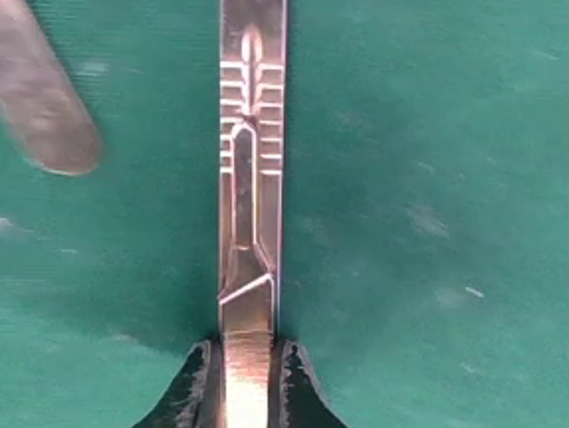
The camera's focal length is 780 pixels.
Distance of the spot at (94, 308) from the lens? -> Close to 13.7cm.
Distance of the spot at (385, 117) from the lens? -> Close to 11.0cm.
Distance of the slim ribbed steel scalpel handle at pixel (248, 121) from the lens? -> Close to 11.2cm.
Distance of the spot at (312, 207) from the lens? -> Close to 12.1cm.
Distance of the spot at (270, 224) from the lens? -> Close to 12.4cm.
